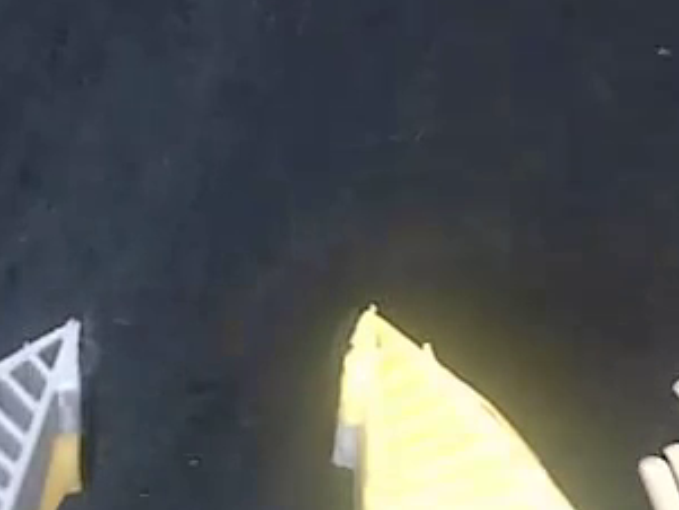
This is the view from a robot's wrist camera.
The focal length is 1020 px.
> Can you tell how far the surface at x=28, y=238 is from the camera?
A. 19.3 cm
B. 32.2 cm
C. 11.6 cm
A
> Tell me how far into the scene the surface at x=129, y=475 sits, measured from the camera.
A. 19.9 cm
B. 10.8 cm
A
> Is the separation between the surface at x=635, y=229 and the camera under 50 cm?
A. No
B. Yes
B
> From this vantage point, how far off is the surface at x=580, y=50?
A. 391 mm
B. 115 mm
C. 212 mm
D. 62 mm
C
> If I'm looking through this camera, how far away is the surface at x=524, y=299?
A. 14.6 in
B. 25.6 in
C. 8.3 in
C
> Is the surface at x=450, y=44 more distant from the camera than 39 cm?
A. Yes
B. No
B
